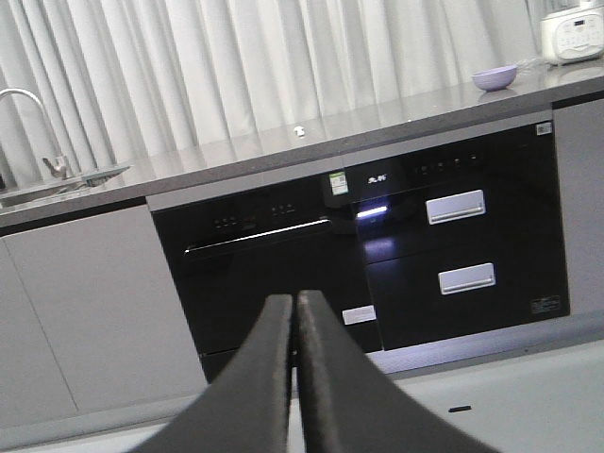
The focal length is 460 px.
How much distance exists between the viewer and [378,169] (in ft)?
4.43

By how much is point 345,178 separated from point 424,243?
0.32 meters

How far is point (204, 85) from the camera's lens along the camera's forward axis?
75.32 inches

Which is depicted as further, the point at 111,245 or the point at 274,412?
the point at 111,245

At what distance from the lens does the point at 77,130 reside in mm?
1976

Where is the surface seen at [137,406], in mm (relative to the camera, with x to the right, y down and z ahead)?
(-508, 665, 1576)

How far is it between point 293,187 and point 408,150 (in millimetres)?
343

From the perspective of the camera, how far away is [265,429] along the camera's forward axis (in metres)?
0.06

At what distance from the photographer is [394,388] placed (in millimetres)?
75

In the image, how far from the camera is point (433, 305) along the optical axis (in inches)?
58.24

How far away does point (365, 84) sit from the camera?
74.87 inches

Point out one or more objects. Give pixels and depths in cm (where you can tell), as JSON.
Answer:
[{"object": "black built-in oven", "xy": [256, 274], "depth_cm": 144.1}, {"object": "spoon", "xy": [299, 128], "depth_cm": 162.4}, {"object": "plate", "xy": [107, 172]}, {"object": "grey desk", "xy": [237, 156]}, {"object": "curved faucet", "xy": [17, 92], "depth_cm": 187.5}]

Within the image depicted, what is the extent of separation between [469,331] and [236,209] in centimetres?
84.1

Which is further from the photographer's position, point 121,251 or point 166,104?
point 166,104

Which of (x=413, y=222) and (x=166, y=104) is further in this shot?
(x=166, y=104)

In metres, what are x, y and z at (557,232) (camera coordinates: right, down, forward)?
(0.796, 0.075, 1.402)

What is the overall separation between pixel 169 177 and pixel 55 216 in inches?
13.82

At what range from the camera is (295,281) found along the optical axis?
1.45m
